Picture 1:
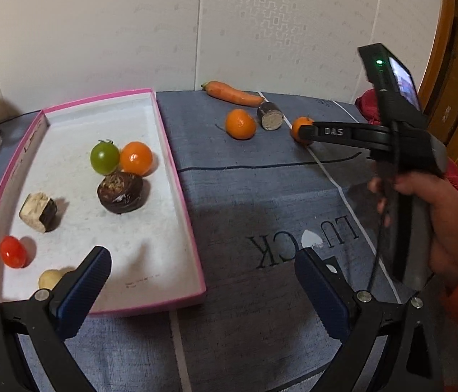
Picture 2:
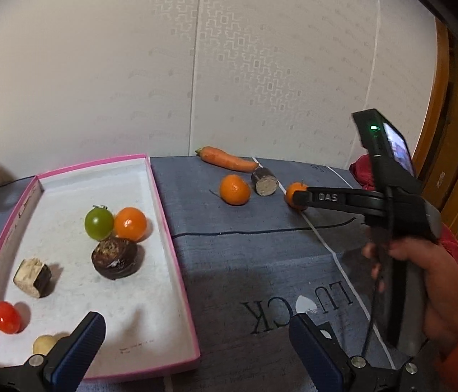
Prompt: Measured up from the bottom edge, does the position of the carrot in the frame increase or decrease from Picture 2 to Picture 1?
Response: increase

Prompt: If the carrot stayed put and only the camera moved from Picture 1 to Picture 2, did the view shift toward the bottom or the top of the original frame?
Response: the top

